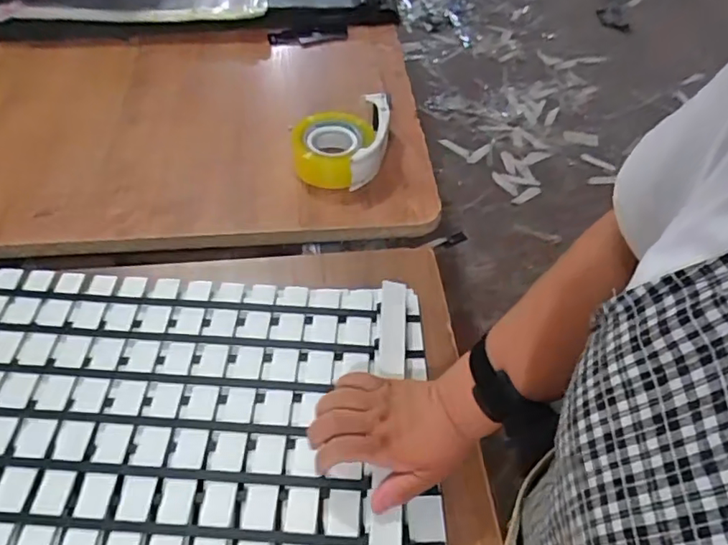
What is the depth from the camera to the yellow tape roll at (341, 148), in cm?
82.3
